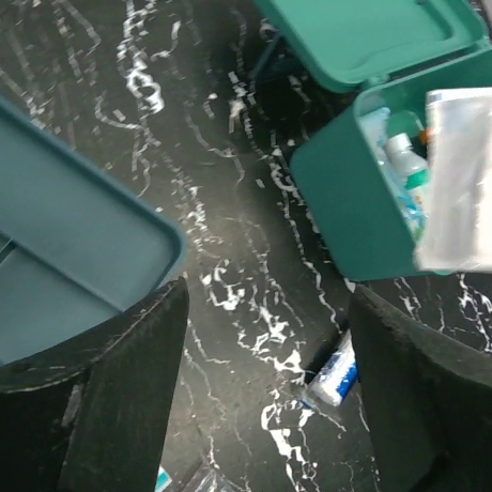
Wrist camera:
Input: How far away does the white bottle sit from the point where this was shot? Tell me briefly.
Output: Somewhere near 43.9 centimeters.
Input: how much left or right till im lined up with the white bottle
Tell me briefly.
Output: About 14.4 centimeters to the right.
